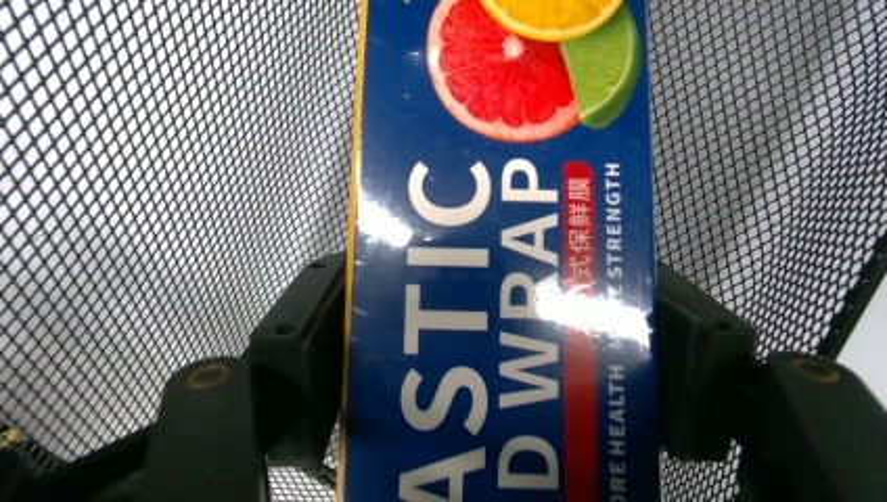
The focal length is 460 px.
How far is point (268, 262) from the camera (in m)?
0.212
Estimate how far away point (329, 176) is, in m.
0.199
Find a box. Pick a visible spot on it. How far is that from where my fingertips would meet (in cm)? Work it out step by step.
Where the fingertips would meet: pixel (478, 285), depth ≈ 11.2 cm
Box: pixel (503, 260), depth ≈ 8.0 cm
Ahead = object depth - fingertip depth = 8.0 - 11.2 = -3.2 cm
Right of the fingertips ≈ 0.2 cm
Down from the fingertips ≈ -0.7 cm
Distance = √(ahead² + right² + down²) = √((-3.2)² + 0.2² + (-0.7)²) = 3.3 cm
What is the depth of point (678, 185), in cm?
16.6
